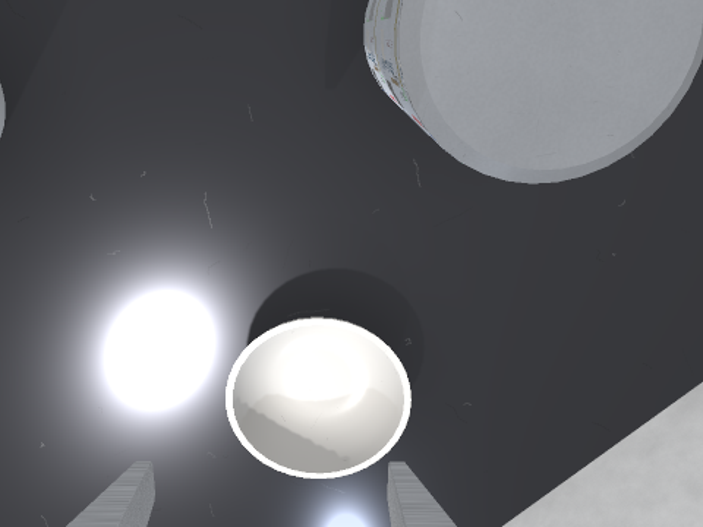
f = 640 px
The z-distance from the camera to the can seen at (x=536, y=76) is 139 millimeters.
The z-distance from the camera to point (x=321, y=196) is 271 millimeters.
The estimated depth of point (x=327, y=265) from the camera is 281 millimeters.
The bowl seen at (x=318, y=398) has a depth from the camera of 300 millimeters.
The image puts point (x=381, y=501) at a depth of 327 millimeters.
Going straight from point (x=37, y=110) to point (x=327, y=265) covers 136 millimeters.
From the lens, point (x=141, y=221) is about 270 millimeters away.
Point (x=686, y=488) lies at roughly 641 millimeters from the camera.
